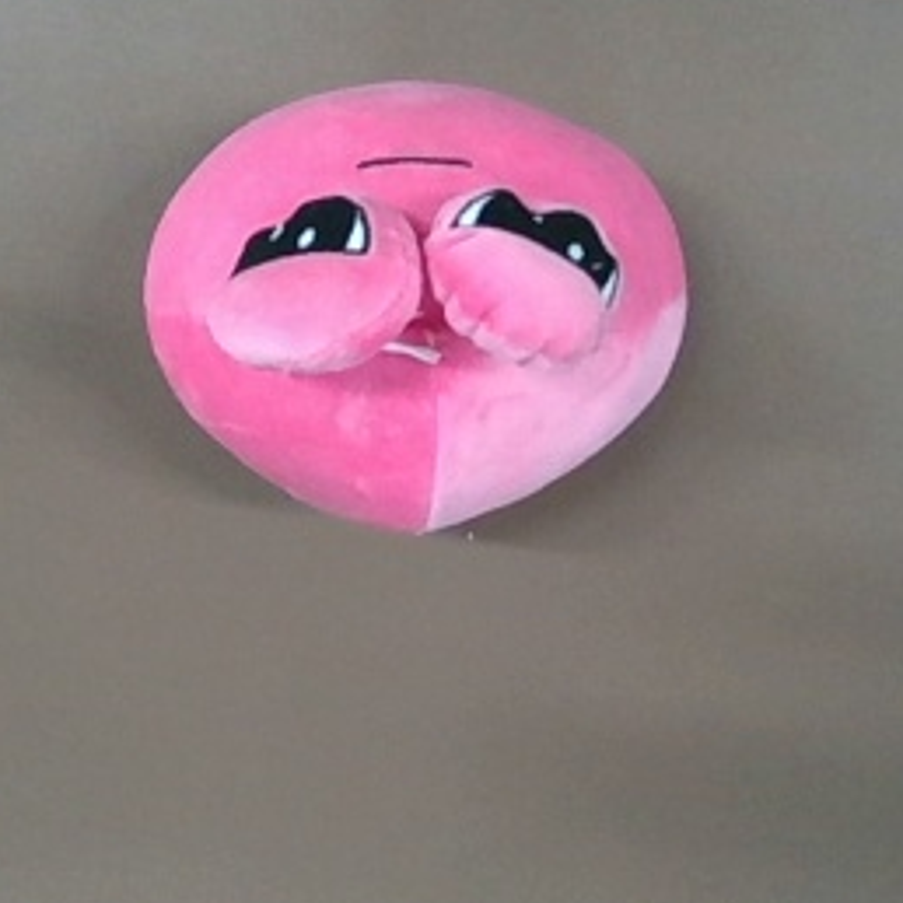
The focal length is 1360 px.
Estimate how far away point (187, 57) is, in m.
0.531
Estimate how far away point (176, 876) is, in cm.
59.7
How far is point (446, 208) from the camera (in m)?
0.386
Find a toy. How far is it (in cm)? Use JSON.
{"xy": [421, 285], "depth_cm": 37.9}
